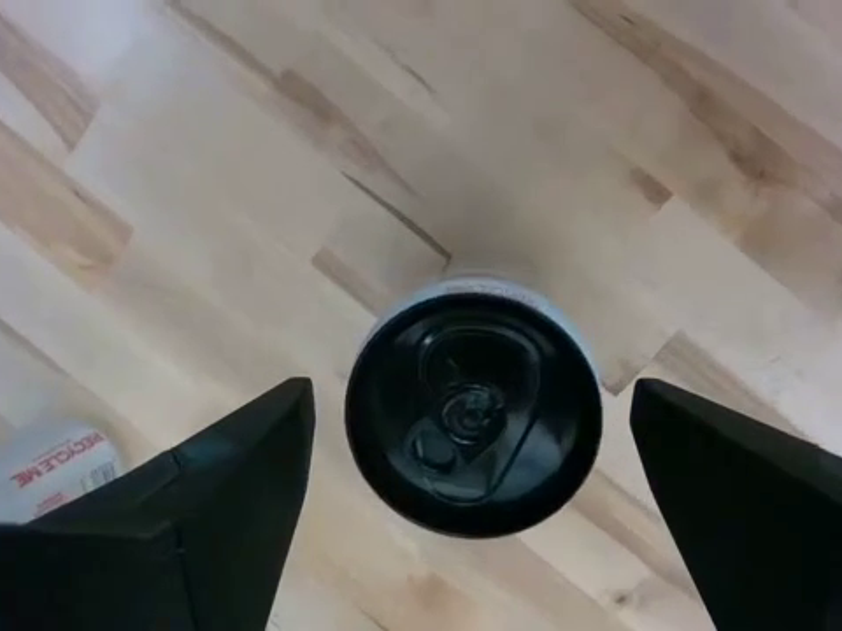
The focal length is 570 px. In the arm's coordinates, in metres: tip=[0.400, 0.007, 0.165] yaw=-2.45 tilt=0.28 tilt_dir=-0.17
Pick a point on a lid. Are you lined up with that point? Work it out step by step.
Lid: pixel (474, 395)
Spot straight below the gripper: (493, 390)
Error right in the image ≈ -0.003 m
Error up in the image ≈ -0.001 m
Image right, in the arm's axes = (cos(yaw), sin(yaw)) = (cos(-2.45), sin(-2.45)) = (-0.770, -0.638)
Image up, in the arm's axes = (-sin(yaw), cos(yaw)) = (0.638, -0.770)
Move = error right × image right + error up × image up = -0.003 × (-0.770, -0.638) + (-0.001) × (0.638, -0.770) = (0.002, 0.003) m
Goal = tip + move = (0.400, 0.007) + (0.002, 0.003) = (0.402, 0.010) m
Length of the move = √(0.002² + 0.003²) = 0.004 m
Lined up (within 0.02 m)? 0.004 < 0.02, so yes
